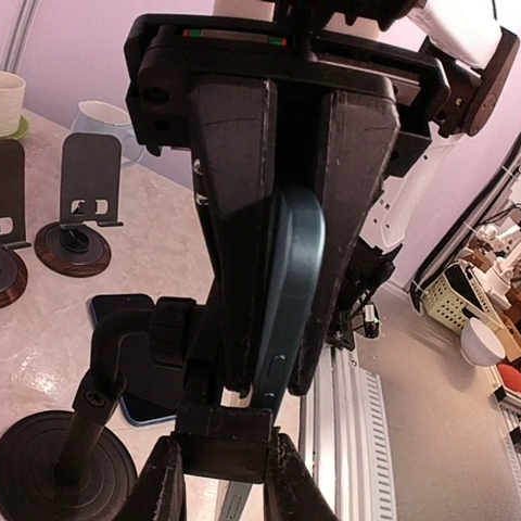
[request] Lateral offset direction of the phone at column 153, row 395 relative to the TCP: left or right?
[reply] left
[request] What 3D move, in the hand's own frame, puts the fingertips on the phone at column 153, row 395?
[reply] 2.3 inches left / 6.6 inches down / 7.2 inches forward.
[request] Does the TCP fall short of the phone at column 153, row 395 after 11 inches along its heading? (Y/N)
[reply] N.
